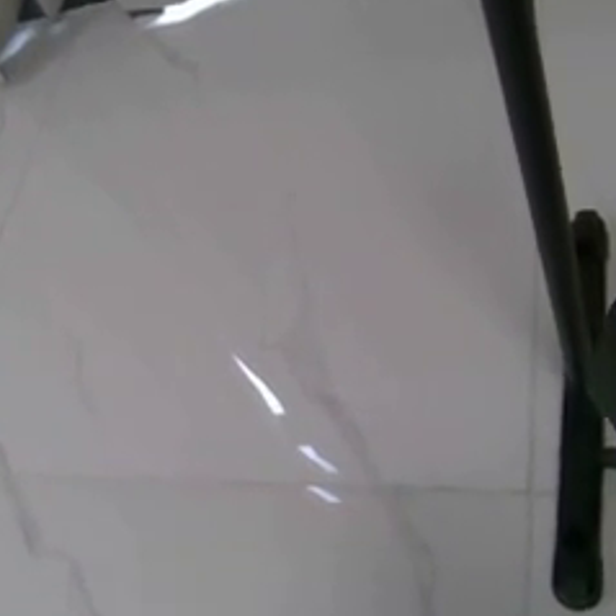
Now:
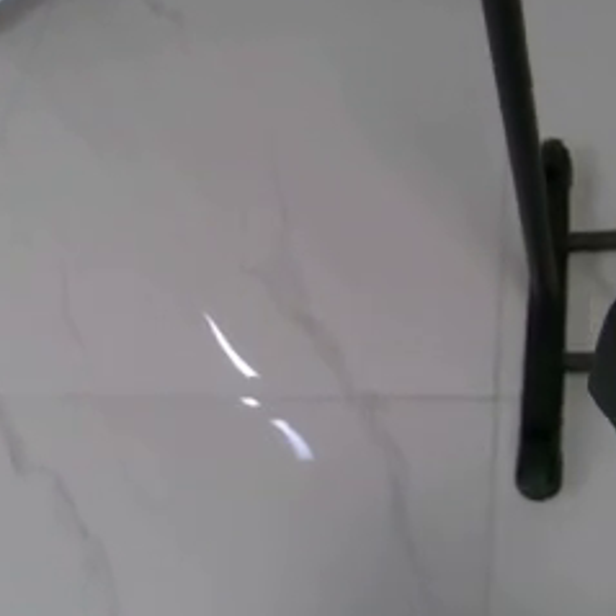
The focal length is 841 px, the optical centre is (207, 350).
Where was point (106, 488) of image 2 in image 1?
[123, 576]
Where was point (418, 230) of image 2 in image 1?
[445, 304]
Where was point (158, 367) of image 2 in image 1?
[175, 446]
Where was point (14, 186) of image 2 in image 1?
[29, 248]
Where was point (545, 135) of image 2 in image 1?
[578, 202]
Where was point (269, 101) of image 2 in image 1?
[289, 161]
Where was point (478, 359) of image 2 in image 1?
[509, 448]
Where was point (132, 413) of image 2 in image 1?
[149, 496]
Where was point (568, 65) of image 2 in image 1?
[602, 125]
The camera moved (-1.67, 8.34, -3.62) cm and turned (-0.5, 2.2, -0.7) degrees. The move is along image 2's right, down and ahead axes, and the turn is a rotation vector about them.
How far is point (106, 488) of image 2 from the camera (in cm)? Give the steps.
Same point in image 1: (123, 576)
Lens distortion: small
With the camera's turn undone = (123, 576) rotated by (0.5, -2.2, 0.7) degrees = (88, 568)
Parallax in y = 568 - 488 = 80 px
Pixels from centre = 568 - 350 = 218 px
Depth = (focal length × move down - pixels from centre × move ahead) / parallax = (841 × 8.34 - 218 × (-3.62)) / 80 = (7013.94 - (-789.16)) / 80 = 7803.1 / 80 = 97.5 cm
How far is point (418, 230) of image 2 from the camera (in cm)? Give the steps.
Same point in image 1: (445, 304)
Lens distortion: small
With the camera's turn undone = (445, 304) rotated by (0.5, -2.2, 0.7) degrees = (411, 300)
Parallax in y = 300 - 230 = 70 px
Pixels from centre = 300 - 350 = -50 px
Depth = (focal length × move down - pixels from centre × move ahead) / parallax = (841 × 8.34 - (-50) × (-3.62)) / 70 = (7013.94 - 181) / 70 = 6832.94 / 70 = 97.6 cm
